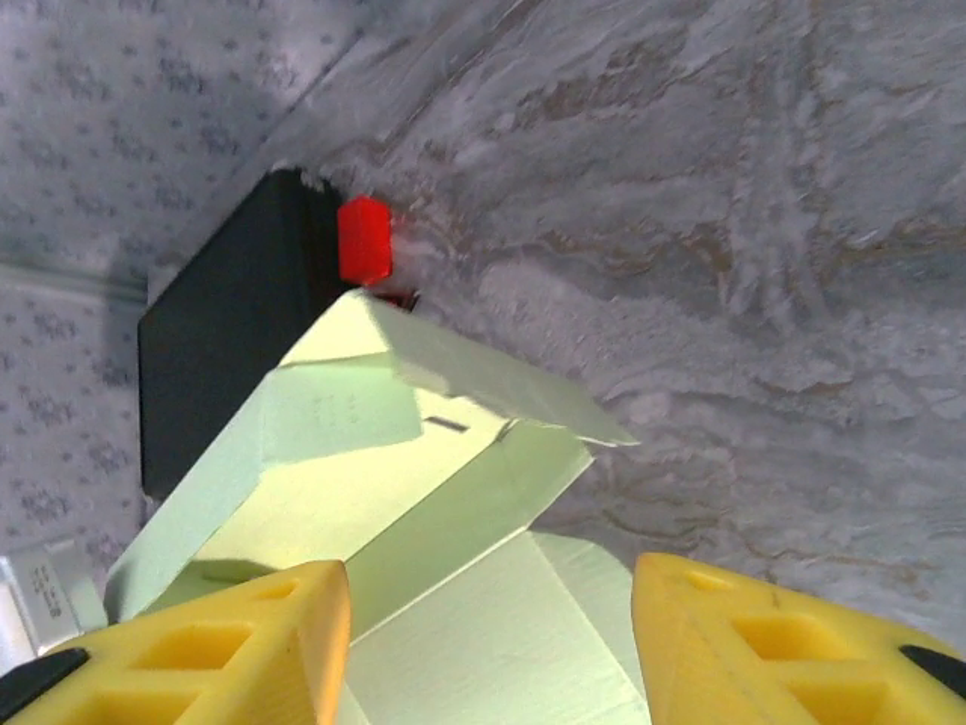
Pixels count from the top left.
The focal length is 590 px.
**Question:** How much do the fingers need to go left or right to get in line with the paper box at pixel x=378, y=438?
**Answer:** Left: 3.0 cm

**Question:** Still short of the paper box at pixel x=378, y=438 after the jaws advance 5 cm straight ahead?
**Answer:** Yes

